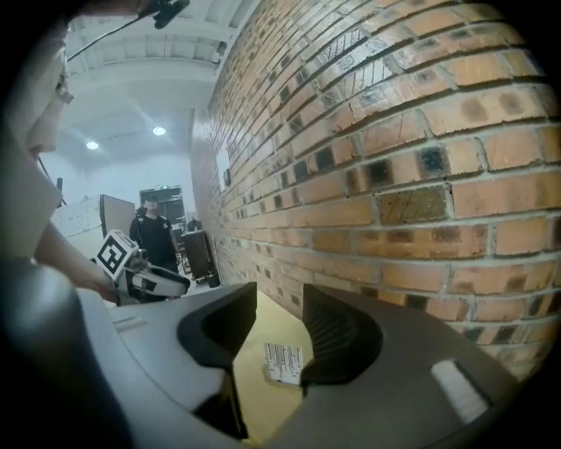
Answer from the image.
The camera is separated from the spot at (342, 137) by 22 centimeters.
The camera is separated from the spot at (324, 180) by 28 centimeters.
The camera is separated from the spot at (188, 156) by 502 centimeters.
